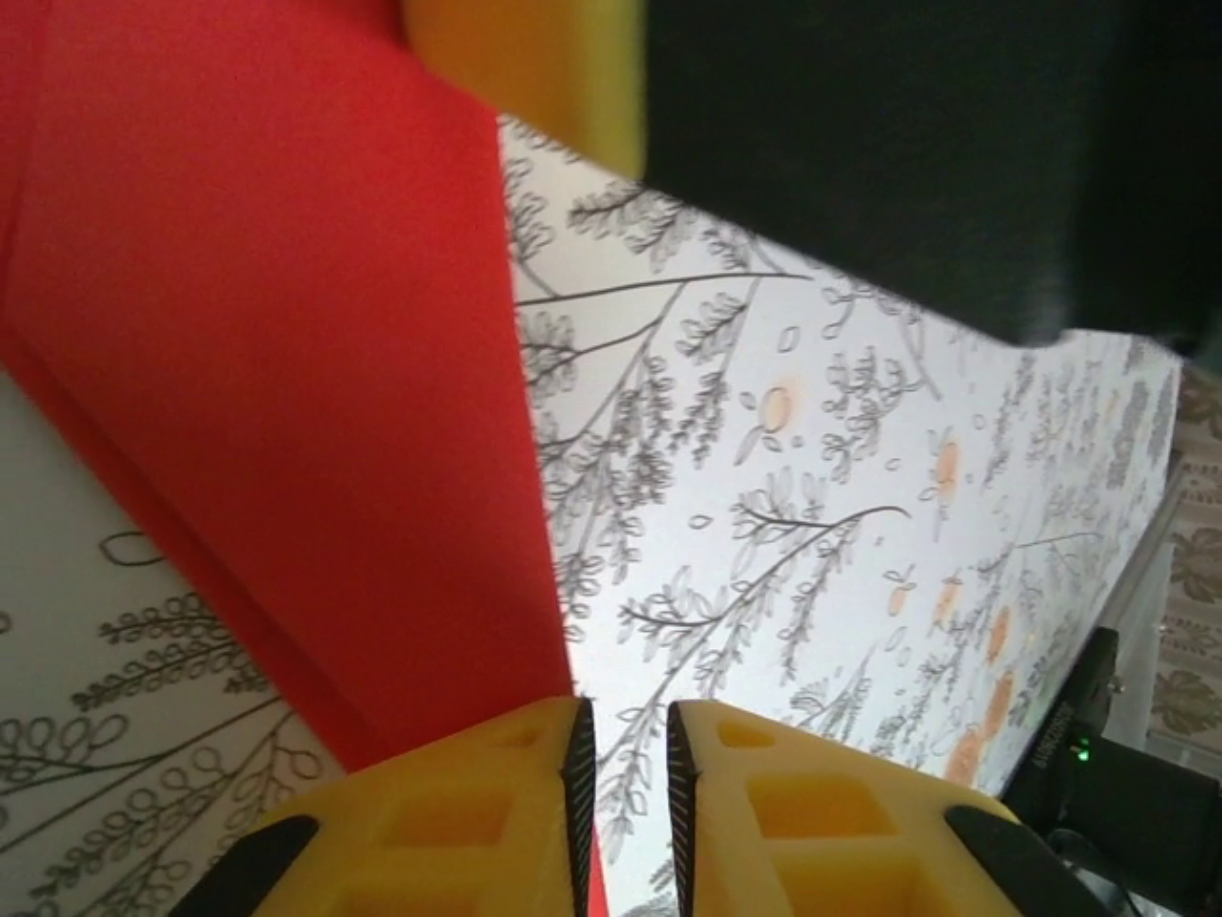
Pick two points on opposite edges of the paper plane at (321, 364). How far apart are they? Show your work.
Real size ≈ 4.9 cm
Opposite edges: (37, 402), (516, 339)
Apparent size = √((516 - 37)² + (402 - 339)²) = 483 px
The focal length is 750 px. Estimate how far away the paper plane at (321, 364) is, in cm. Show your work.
Depth = focal length × real size / apparent size = 750 × 4.9 / 483 = 7.6 cm
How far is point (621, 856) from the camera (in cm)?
13.4
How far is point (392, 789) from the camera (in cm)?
6.8
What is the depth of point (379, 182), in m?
0.078
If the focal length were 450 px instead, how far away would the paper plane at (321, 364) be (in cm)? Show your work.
Depth = focal length × real size / apparent size = 450 × 4.9 / 483 = 4.6 cm
